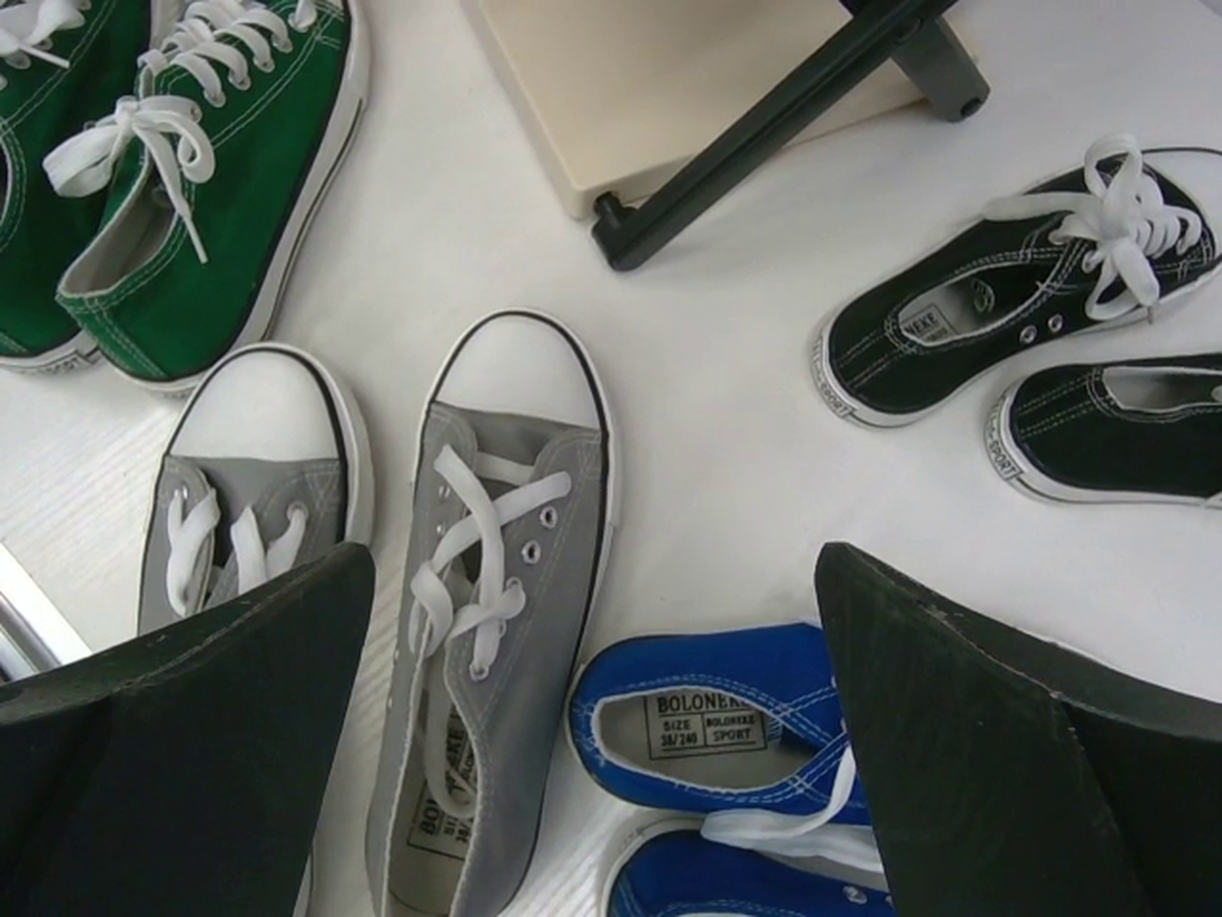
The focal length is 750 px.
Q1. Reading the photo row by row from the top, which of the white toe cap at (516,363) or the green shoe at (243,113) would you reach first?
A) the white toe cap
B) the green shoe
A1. B

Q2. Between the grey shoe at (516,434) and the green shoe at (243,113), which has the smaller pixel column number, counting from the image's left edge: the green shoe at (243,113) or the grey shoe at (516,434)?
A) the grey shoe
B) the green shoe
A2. B

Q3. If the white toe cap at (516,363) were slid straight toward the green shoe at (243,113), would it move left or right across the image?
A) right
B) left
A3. B

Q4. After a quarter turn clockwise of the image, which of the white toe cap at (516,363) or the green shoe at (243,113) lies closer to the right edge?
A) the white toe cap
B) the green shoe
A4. B

